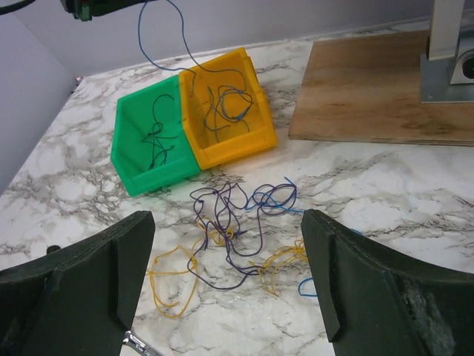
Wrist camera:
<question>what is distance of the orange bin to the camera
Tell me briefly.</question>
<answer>Relative to the camera, the orange bin sits at a depth of 49.7 centimetres.</answer>
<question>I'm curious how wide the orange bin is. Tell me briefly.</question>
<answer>The orange bin has a width of 12.3 centimetres.</answer>
